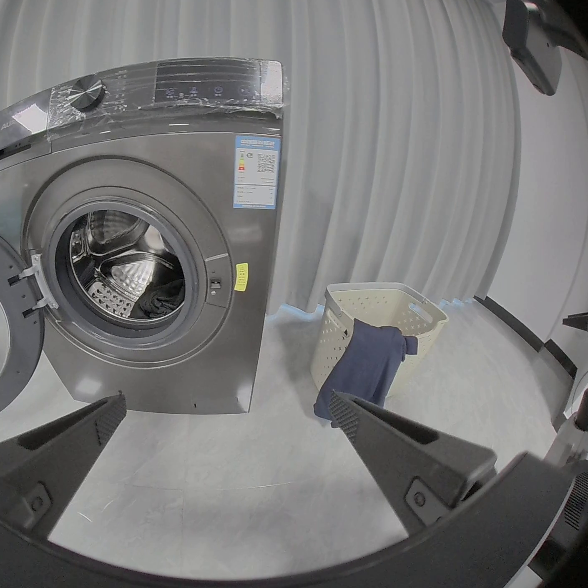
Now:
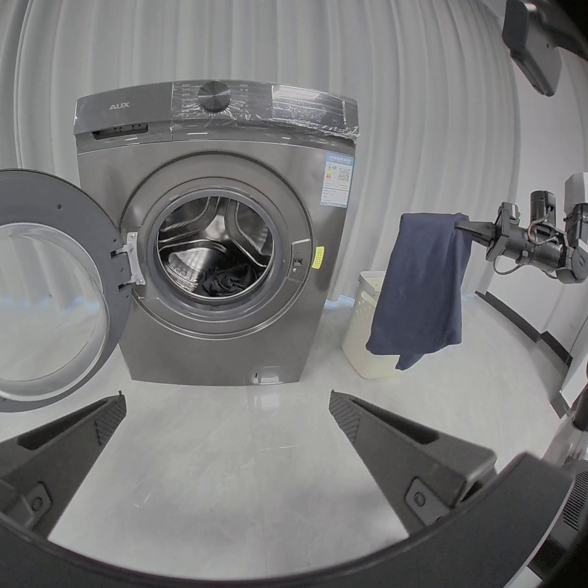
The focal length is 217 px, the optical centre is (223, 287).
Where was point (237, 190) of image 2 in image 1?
[126, 200]
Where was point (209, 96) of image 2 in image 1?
[80, 94]
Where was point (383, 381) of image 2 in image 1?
hidden
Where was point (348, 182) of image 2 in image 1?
[274, 174]
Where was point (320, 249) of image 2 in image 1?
[242, 266]
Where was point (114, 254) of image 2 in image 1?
[13, 280]
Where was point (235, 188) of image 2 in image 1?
[125, 198]
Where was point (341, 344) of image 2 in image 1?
[310, 366]
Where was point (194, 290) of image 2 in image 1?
[131, 308]
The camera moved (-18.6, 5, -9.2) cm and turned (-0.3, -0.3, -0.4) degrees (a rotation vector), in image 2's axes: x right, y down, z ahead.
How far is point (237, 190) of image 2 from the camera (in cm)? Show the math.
Same point in image 1: (126, 200)
Lens distortion: too large to triangulate
Estimated depth ≈ 41.8 cm
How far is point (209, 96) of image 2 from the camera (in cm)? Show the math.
Same point in image 1: (80, 94)
Lens distortion: too large to triangulate
Estimated depth ≈ 30.9 cm
